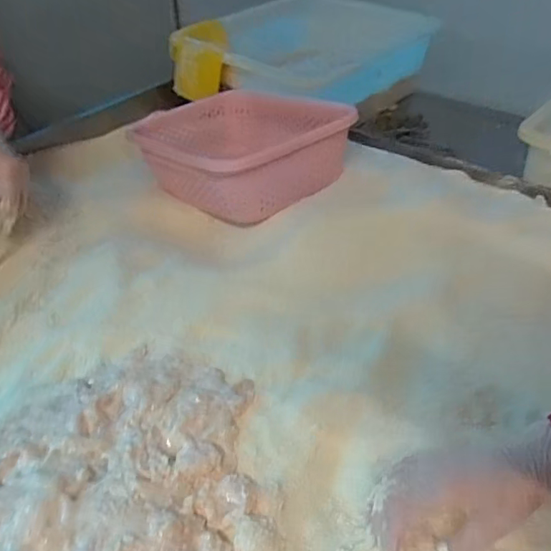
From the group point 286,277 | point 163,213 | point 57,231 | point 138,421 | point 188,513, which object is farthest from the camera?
point 163,213

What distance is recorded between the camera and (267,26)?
4.737ft

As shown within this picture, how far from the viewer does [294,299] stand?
2.111ft

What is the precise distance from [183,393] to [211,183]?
12.72 inches

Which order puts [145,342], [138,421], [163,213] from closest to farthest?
[138,421]
[145,342]
[163,213]

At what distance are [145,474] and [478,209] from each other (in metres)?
0.59

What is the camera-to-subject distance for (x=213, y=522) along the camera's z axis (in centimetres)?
40.3

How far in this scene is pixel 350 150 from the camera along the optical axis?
908mm

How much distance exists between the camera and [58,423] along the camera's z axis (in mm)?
461

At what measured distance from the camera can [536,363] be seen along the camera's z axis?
58.8 cm

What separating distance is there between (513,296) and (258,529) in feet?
1.49

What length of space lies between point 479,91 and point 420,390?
1596mm

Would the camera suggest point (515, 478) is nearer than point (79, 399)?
Yes

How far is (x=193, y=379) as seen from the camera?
53.2 centimetres

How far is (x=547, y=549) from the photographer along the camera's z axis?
377 mm

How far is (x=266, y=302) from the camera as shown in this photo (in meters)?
0.64

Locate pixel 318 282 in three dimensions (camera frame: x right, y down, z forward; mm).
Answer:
(55, 14, 663)

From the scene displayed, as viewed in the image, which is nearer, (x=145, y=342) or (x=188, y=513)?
(x=188, y=513)

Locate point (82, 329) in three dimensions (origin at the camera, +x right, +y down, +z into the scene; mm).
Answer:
(-217, 65, 587)

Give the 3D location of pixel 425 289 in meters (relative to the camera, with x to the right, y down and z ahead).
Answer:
(0.193, 0.022, 0.663)

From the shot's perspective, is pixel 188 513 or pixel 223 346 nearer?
pixel 188 513

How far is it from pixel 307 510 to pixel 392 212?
1.423ft

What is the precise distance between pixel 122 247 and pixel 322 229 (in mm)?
266
